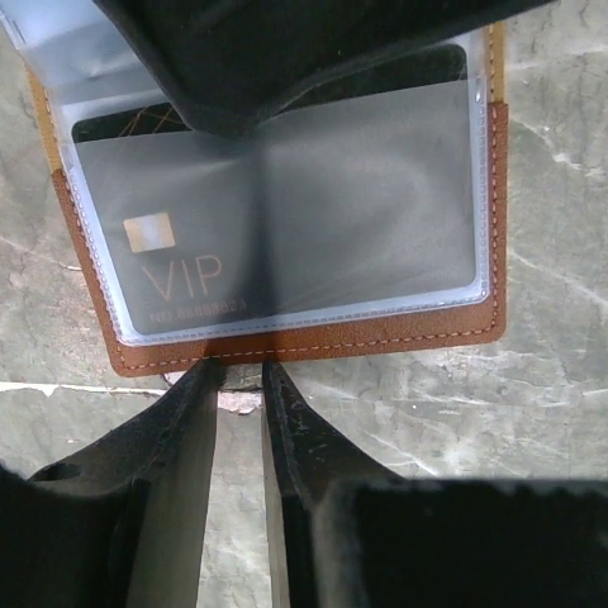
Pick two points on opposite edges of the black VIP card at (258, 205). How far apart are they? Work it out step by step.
Physical size ≈ 8.5 cm
Edge pixels: (105, 238), (469, 162)
Size in pixels = √((469 - 105)² + (238 - 162)²) = 372 px
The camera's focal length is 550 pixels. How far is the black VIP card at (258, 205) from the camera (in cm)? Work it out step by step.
Distance from the camera = focal length · physical size / size in pixels = 550 · 8.5 / 372 = 12.6 cm
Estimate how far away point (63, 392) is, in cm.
15.9
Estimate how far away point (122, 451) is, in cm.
8.3
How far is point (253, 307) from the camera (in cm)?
13.6
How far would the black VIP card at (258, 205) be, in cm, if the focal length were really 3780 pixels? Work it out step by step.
Distance from the camera = focal length · physical size / size in pixels = 3780 · 8.5 / 372 = 86.4 cm
